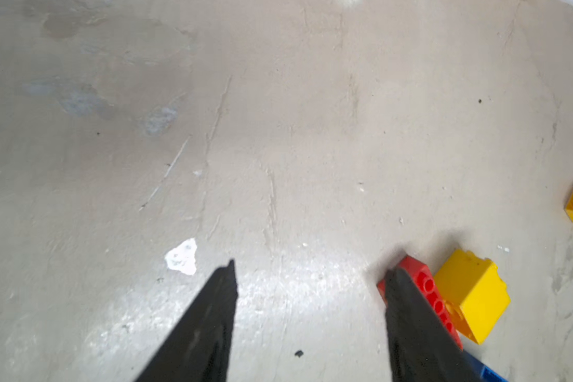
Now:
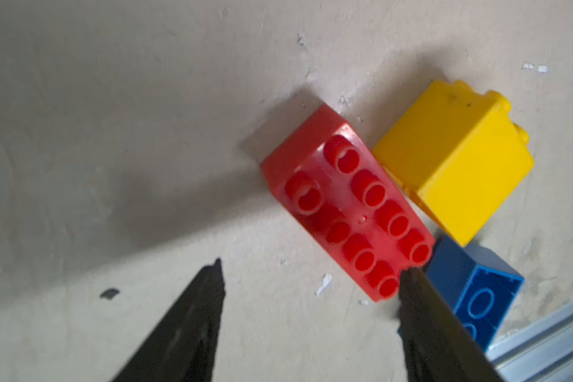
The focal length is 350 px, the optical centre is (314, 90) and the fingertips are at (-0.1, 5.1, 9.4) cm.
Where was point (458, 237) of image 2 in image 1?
[477, 336]
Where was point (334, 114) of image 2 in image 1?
[414, 259]
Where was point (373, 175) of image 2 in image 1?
[437, 295]
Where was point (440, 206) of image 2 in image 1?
[469, 315]
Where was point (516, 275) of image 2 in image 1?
[505, 380]
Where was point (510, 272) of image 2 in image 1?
[501, 375]
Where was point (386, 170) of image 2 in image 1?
[440, 294]
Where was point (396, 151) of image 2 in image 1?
[442, 285]
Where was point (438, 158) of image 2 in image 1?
[467, 290]
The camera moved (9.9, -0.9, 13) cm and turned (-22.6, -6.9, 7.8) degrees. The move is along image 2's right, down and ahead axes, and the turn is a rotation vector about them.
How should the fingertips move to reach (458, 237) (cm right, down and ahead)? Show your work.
Match in image 1: (477, 336)
Lens distortion: small, but non-square pixels can throw off triangulation
Depth by eye ≈ 11.5 cm
Right of the camera ≈ 4.8 cm
Down from the camera ≈ 4.5 cm
Offset = (right, down, depth) - fingertips = (4.8, 4.5, 11.5) - (-0.1, 5.1, 9.4) = (4.9, -0.6, 2.1) cm
Between the fingers? no
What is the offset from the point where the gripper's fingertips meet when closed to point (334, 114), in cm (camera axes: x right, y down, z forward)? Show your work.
Match in image 1: (414, 259)
Lens distortion: small
Without the rotation = (414, 259) rotated by (22.6, 6.9, -7.8) degrees = (462, 97)
Parallax in x = 462 - 334 = 128 px
Pixels from centre = 462 - 314 = 148 px
Depth = (focal length * move right - pixels from centre * move ahead) / parallax = (350 * 9.9 - 148 * 13) / 128 = (3465 - 1924) / 128 = 1541 / 128 = 12.0 cm
Right of the camera = (x - centre x) * depth / focal length = (334 - 314) * 12.0 / 350 = 0.7 cm
Down from the camera = (y - centre y) * depth / focal length = (114 - 90) * 12.0 / 350 = 0.8 cm
Offset = (right, down, depth) - fingertips = (0.7, 0.8, 12.0) - (-0.1, 5.1, 9.4) = (0.8, -4.3, 2.6) cm
Between the fingers? no
